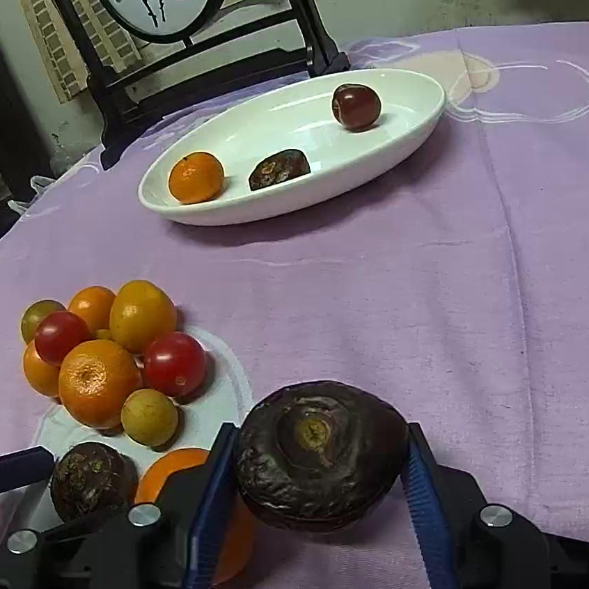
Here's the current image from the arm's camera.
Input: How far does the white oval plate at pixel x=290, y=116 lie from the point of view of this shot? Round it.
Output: 39 centimeters
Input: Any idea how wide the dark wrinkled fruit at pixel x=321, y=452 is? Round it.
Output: 4 centimeters
